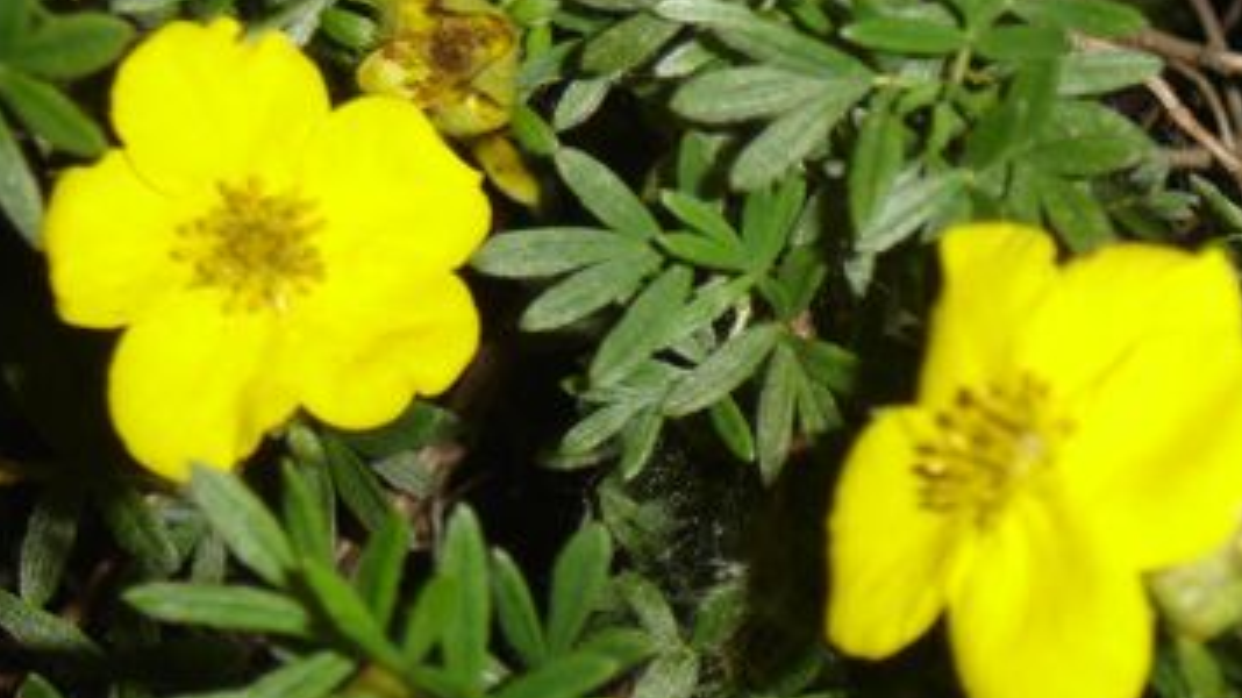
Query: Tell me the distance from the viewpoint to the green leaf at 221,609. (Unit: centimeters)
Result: Somewhere near 21.4 cm.
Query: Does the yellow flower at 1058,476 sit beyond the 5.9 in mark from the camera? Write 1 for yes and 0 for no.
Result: 1
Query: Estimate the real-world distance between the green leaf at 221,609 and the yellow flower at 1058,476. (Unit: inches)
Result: Around 2.2 in, point to point.
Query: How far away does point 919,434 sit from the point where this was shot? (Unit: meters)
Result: 0.211 m from the camera.
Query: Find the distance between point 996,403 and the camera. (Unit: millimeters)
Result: I'd say 208 mm.
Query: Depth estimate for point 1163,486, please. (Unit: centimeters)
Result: It's 20.3 cm away.
